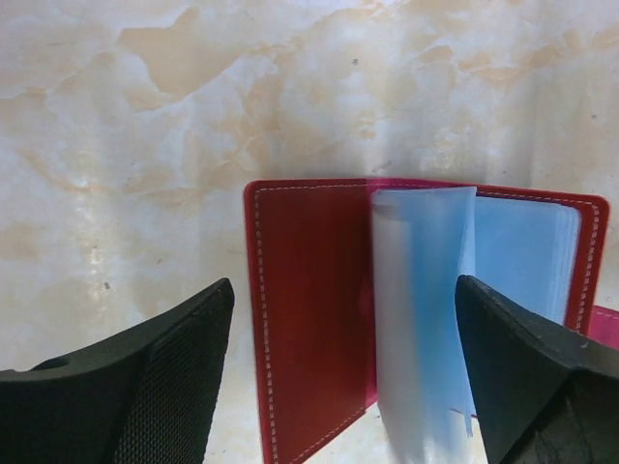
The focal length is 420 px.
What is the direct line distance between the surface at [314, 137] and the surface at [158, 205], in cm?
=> 6.9
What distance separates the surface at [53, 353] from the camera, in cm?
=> 18.3
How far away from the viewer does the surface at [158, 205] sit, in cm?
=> 17.5
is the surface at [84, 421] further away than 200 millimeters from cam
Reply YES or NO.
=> NO.
